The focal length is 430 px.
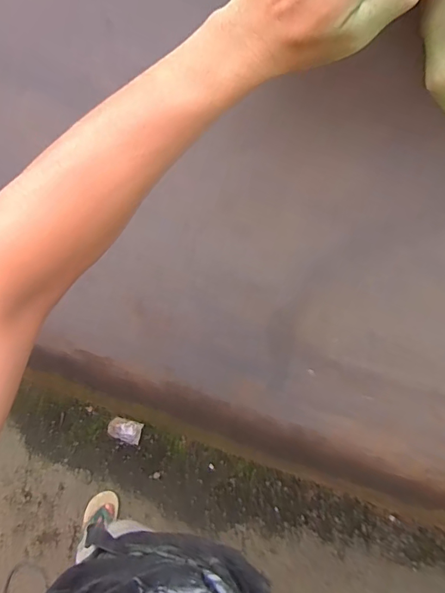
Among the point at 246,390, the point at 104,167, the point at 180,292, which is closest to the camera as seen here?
the point at 104,167

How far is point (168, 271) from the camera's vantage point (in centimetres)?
68.7

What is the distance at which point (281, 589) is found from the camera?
4.253ft

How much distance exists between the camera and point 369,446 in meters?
1.044

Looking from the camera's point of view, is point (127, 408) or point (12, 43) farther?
point (127, 408)

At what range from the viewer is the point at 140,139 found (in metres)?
0.270

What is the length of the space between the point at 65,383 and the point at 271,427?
0.835m

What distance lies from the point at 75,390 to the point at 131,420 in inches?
9.32

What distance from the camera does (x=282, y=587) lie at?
1298 mm

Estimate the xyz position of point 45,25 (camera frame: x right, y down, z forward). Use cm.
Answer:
(-16.3, -24.9, 39.8)

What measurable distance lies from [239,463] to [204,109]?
53.66 inches

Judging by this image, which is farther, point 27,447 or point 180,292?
point 27,447

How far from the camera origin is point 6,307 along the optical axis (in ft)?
0.826

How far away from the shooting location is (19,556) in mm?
1297

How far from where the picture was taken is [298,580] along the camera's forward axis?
131.5cm

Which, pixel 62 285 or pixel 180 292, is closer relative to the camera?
pixel 62 285

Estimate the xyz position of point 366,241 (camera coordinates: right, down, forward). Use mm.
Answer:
(163, -62, 489)

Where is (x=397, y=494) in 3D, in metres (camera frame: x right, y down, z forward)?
(0.461, 0.521, 1.137)

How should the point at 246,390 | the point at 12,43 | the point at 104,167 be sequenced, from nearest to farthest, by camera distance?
the point at 104,167 → the point at 12,43 → the point at 246,390

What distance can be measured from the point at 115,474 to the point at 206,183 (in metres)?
1.231

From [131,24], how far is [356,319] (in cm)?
45.9

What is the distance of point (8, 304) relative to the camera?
0.252 metres

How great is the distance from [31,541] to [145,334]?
897 millimetres
